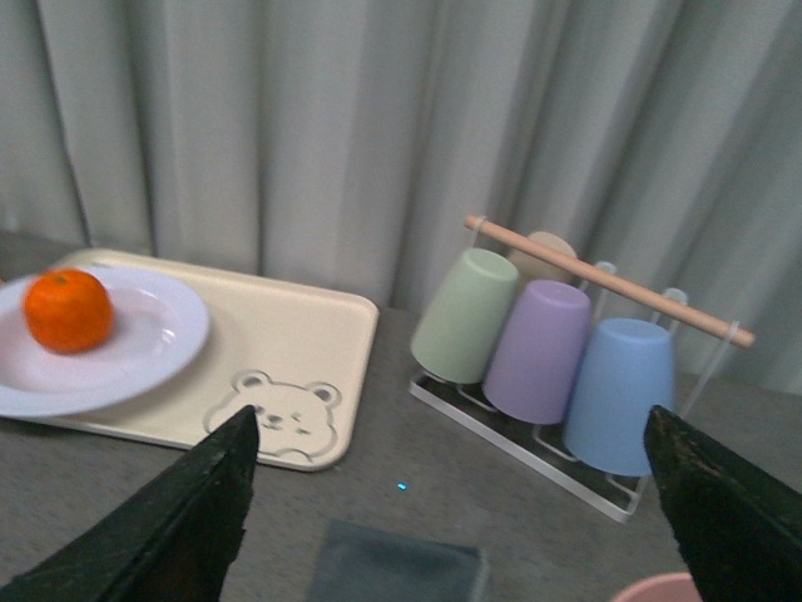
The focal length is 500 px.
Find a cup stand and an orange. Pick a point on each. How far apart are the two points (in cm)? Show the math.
Cup stand: pixel (533, 455), depth ~ 45.3 cm
Orange: pixel (69, 311), depth ~ 44.4 cm
Difference in the image plane ~ 43.8 cm
Depth difference = 45.3 - 44.4 = 0.9 cm
Total distance = sqrt(difference in the image plane**2 + depth difference**2) = sqrt(43.8**2 + 0.9**2) = 43.8 cm
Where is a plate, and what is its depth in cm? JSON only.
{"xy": [144, 334], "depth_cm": 52.7}
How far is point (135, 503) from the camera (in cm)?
7.2
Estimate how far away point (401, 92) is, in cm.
51.9
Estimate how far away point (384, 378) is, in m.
0.529
